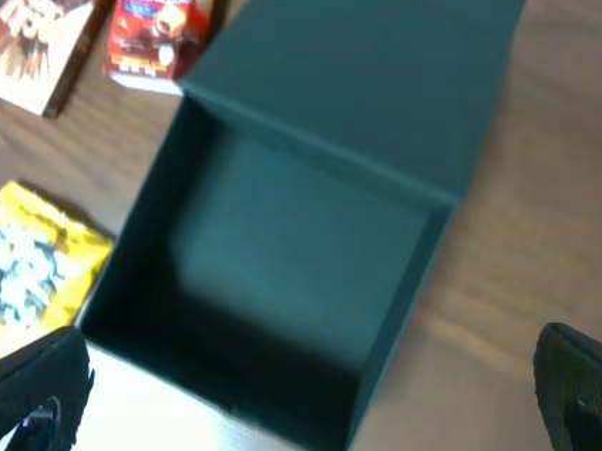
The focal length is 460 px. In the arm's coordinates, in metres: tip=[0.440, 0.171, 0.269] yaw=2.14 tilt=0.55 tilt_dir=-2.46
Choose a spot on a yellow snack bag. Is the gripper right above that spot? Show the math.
Yellow snack bag: pixel (13, 299)
Spot straight below the gripper: (331, 278)
Offset right in the image ~ -0.251 m
Offset up in the image ~ -0.017 m
Image right, in the arm's axes = (cos(yaw), sin(yaw)) = (cos(2.14), sin(2.14)) = (-0.539, 0.842)
Image up, in the arm's axes = (-sin(yaw), cos(yaw)) = (-0.842, -0.539)
Move = offset right * image right + offset up * image up = -0.251 * (-0.539, 0.842) + (-0.017) * (-0.842, -0.539) = (0.150, -0.202) m
Target = tip + move = (0.440, 0.171) + (0.150, -0.202) = (0.590, -0.031) m
Distance to move = sqrt(0.150**2 + (-0.202)**2) = 0.252 m
Lined up (within 0.02 m)? 0.252 >= 0.02, so no
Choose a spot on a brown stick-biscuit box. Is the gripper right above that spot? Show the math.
Brown stick-biscuit box: pixel (32, 53)
Spot straight below the gripper: (331, 278)
Offset right in the image ~ -0.247 m
Offset up in the image ~ 0.184 m
Image right, in the arm's axes = (cos(yaw), sin(yaw)) = (cos(2.14), sin(2.14)) = (-0.539, 0.842)
Image up, in the arm's axes = (-sin(yaw), cos(yaw)) = (-0.842, -0.539)
Move = offset right * image right + offset up * image up = -0.247 * (-0.539, 0.842) + 0.184 * (-0.842, -0.539) = (-0.022, -0.307) m
Target = tip + move = (0.440, 0.171) + (-0.022, -0.307) = (0.418, -0.136) m
Distance to move = sqrt((-0.022)**2 + (-0.307)**2) = 0.308 m
Lined up (within 0.02 m)? 0.308 >= 0.02, so no
